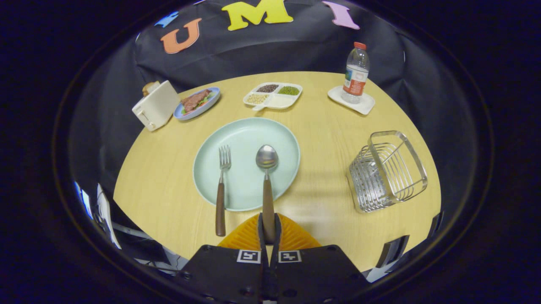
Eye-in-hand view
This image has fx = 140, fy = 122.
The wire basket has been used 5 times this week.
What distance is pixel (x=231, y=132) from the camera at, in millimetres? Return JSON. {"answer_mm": 291}
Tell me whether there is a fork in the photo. Yes, there is a fork.
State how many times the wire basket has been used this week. 5 times
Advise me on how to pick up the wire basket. Grip it by its raised metal handle and lift it slowly, keeping it level.
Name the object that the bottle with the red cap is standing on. A small white dish or coaster.
